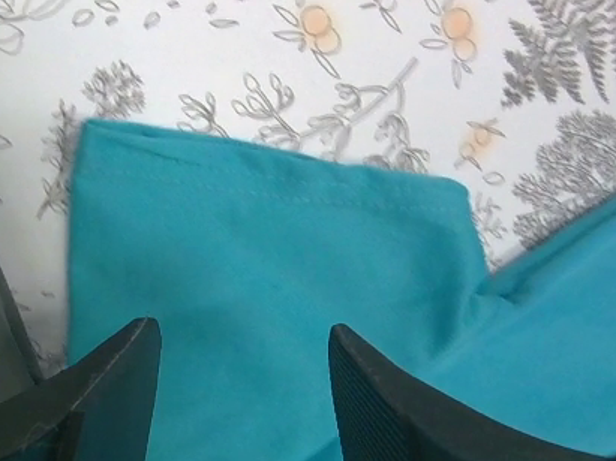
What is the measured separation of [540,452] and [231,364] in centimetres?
13.9

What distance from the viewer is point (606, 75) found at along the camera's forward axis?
0.857 feet

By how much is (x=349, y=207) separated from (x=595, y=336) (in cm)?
12.9

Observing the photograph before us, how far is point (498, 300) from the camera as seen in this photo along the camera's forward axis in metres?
0.23

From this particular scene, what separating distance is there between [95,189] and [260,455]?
107mm

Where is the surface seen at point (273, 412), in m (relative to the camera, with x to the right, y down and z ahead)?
(-0.012, 0.064, 0.202)

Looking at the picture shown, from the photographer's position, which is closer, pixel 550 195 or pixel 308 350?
pixel 308 350

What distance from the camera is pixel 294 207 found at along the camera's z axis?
0.21 metres

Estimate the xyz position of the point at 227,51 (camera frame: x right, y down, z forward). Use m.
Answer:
(-0.027, -0.060, 0.198)

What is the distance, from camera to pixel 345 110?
0.22m

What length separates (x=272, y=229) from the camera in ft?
0.67

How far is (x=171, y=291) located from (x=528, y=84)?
0.16 meters

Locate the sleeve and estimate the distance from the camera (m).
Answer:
(257, 243), 0.201 m

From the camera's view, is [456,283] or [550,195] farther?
[550,195]

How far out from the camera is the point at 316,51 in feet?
0.69

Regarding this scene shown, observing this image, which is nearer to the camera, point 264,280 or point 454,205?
point 264,280

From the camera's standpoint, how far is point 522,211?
249 mm

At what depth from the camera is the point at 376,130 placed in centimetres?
22.1
